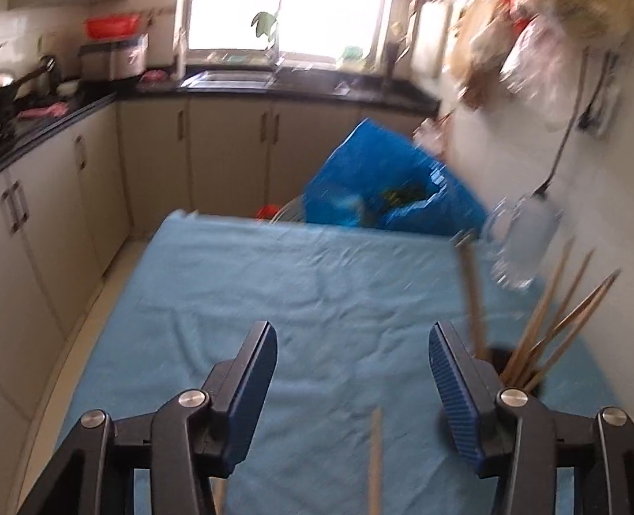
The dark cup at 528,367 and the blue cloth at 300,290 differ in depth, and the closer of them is the dark cup.
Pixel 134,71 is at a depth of 126.7 cm.
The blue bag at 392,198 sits 91.3 cm from the camera.
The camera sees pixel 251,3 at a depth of 160.4 cm.
